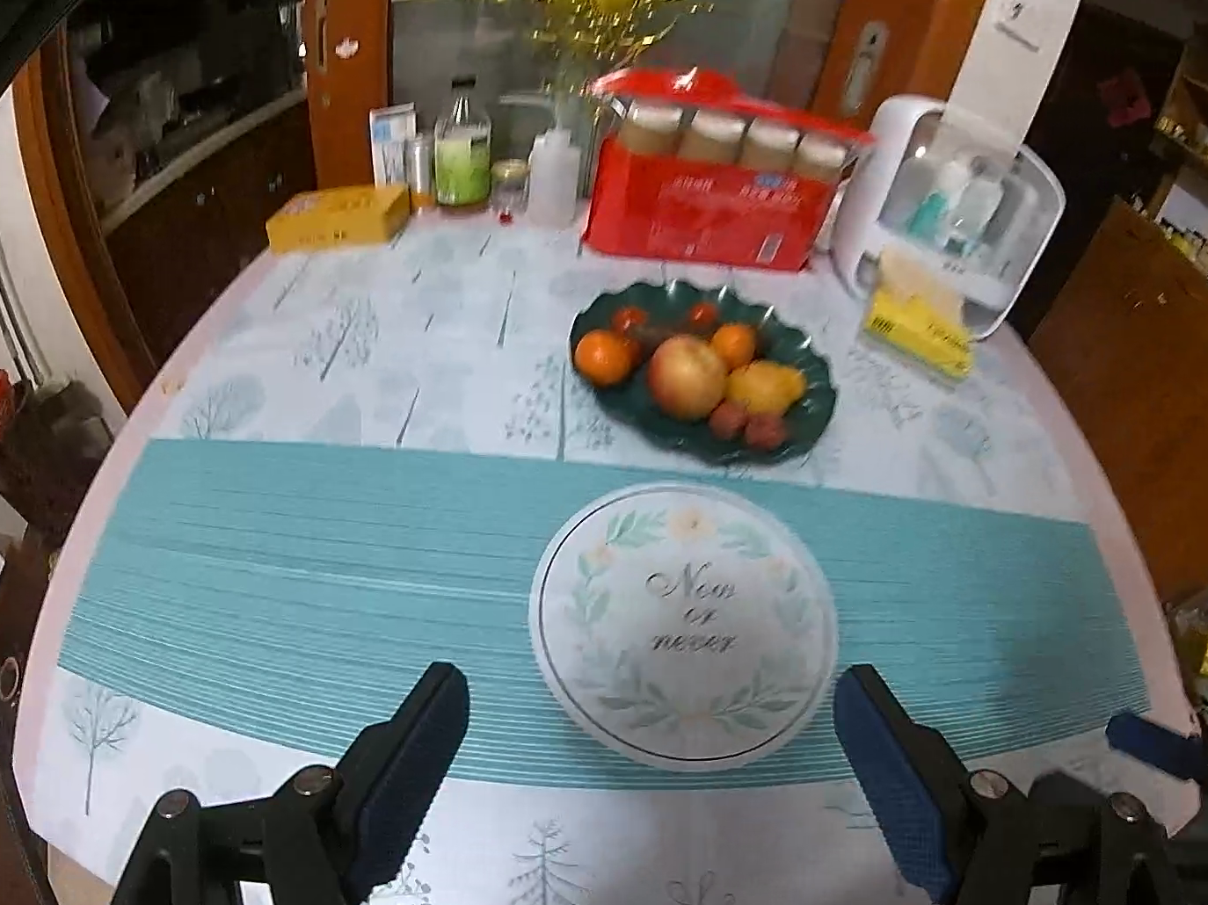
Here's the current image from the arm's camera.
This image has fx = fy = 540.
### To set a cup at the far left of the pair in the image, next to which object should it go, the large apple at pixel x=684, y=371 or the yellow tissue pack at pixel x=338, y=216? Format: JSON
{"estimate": "the yellow tissue pack"}

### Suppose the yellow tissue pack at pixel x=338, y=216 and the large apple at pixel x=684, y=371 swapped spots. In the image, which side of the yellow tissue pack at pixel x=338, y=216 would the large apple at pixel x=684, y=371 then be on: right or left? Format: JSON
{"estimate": "left"}

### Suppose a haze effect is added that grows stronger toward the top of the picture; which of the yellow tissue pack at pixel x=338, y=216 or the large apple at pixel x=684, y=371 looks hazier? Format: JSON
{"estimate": "the yellow tissue pack"}

